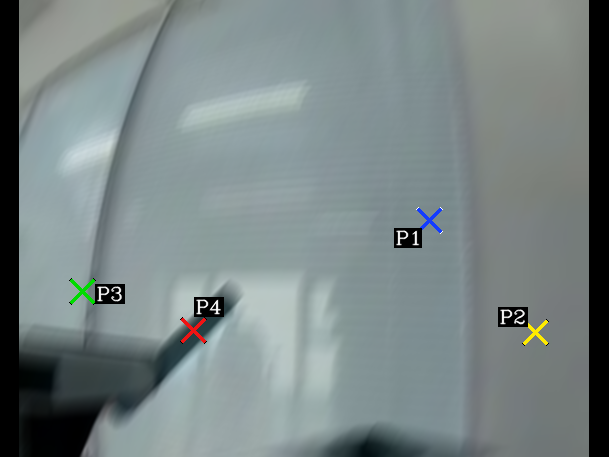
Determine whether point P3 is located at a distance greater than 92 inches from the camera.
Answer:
No
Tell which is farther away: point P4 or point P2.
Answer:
Point P2
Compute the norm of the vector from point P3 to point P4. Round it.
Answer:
39 inches
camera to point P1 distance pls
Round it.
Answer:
24 inches
